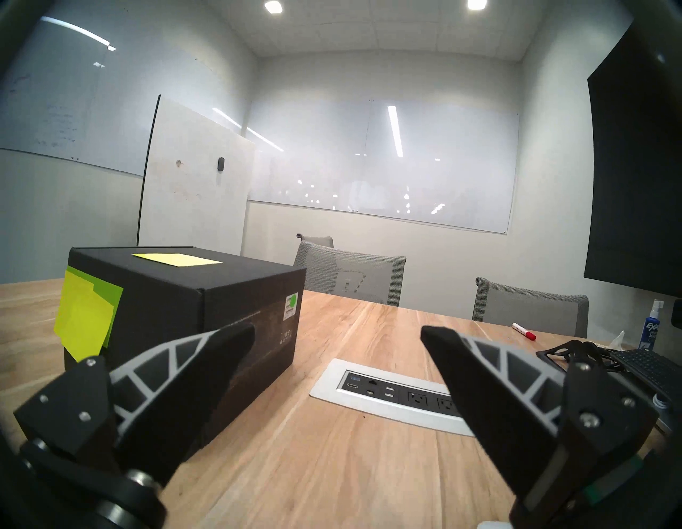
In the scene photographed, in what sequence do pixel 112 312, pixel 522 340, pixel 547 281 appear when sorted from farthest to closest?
pixel 547 281 > pixel 522 340 > pixel 112 312

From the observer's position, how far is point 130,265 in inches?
8.86

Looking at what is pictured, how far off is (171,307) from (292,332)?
20.5 cm

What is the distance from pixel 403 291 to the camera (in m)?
2.557

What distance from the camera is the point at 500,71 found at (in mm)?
2207

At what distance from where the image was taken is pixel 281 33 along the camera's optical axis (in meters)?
2.458

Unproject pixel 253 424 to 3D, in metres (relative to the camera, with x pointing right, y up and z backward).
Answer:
(-0.089, -0.179, -0.255)

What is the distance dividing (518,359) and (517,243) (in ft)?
7.929

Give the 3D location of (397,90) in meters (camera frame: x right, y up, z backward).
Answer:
(0.620, 1.717, -2.516)

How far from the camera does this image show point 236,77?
265.1 cm

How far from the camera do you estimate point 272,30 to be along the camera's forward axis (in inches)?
94.83

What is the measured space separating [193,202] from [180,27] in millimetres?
1588

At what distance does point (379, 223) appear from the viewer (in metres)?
2.615

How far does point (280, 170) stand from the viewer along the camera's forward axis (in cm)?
291.2

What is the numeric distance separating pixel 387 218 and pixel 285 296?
93.12 inches

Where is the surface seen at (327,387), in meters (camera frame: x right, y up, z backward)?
(-0.013, -0.181, -0.347)

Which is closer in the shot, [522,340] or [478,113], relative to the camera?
[522,340]

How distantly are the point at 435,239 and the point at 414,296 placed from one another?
59.6 centimetres

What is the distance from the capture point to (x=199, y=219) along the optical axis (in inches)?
88.13

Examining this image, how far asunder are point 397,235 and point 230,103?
231.2 cm

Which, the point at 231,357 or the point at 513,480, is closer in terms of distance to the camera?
the point at 513,480

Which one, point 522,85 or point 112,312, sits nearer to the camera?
point 112,312

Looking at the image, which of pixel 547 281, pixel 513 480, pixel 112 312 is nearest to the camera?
pixel 513 480
